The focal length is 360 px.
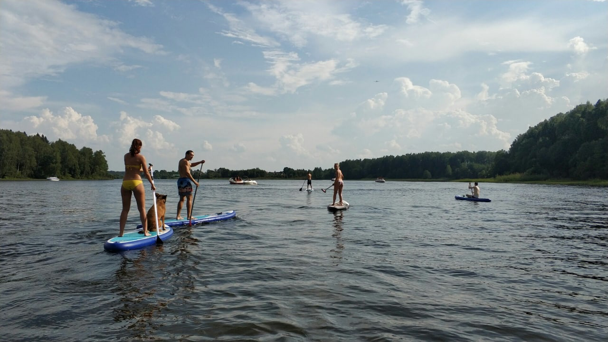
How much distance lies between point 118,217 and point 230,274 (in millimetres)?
13356

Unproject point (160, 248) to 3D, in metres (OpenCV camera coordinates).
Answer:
(-4.25, 2.29, 10.63)

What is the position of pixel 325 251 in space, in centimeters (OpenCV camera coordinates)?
(62, 237, 1055)

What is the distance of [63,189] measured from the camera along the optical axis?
187ft

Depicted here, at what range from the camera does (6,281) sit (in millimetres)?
7242

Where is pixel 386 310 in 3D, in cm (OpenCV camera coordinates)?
(138, 233, 598)

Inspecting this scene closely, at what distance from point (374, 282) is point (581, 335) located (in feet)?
11.4

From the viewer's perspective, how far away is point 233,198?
37.7 meters

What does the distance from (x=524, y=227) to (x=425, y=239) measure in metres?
6.48

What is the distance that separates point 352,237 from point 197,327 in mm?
8645

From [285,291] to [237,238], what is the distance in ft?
19.9

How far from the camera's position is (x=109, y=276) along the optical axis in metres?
7.65

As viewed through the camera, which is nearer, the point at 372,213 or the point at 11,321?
the point at 11,321

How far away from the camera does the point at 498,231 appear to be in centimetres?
1515

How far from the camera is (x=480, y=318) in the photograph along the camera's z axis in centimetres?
573

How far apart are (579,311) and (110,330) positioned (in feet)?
24.7

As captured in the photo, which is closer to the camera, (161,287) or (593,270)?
(161,287)

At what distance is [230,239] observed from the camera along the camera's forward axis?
12367mm

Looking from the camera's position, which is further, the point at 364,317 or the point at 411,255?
the point at 411,255

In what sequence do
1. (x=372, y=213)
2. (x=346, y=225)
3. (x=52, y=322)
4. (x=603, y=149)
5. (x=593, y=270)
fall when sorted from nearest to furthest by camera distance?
(x=52, y=322)
(x=593, y=270)
(x=346, y=225)
(x=372, y=213)
(x=603, y=149)

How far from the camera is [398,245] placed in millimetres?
11625

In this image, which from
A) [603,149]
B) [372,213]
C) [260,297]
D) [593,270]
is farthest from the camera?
[603,149]

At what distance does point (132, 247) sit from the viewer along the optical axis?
1020cm
